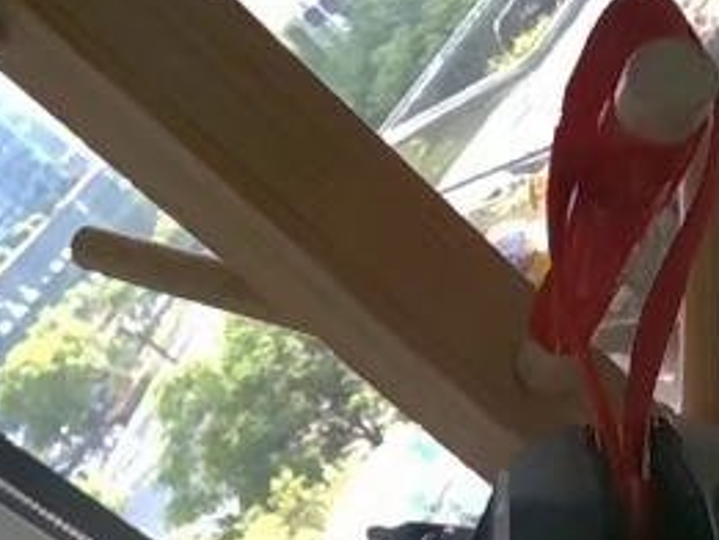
The extra depth of the point at 491,274 over the point at 673,20 is 3.0 inches.
The extra depth of the point at 334,202 over the point at 599,472 is 3.5 inches.
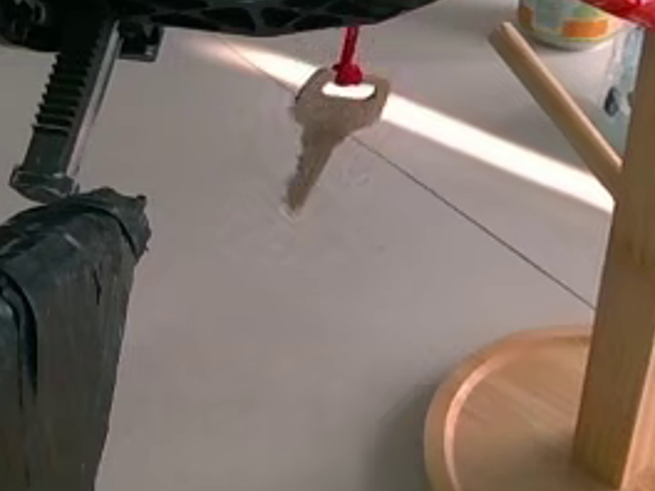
The extra depth of the point at 408,184 over the point at 241,378 is 3.8 inches.
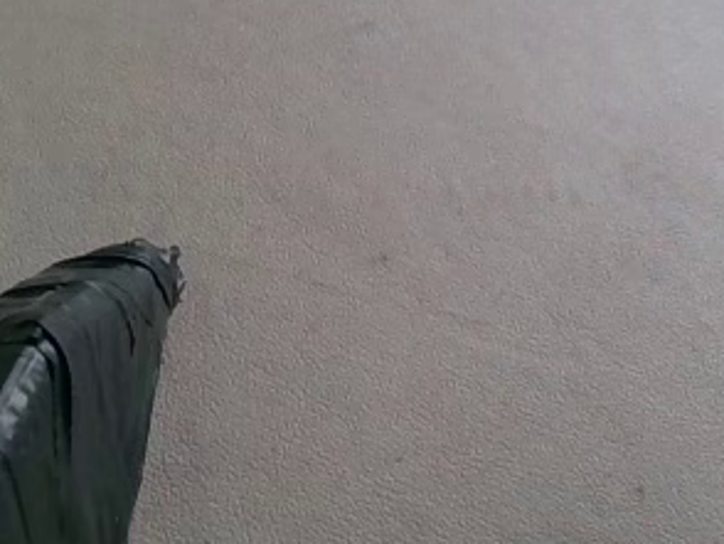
The extra depth of the point at 50,131 over the point at 422,525 is 0.8 inches.
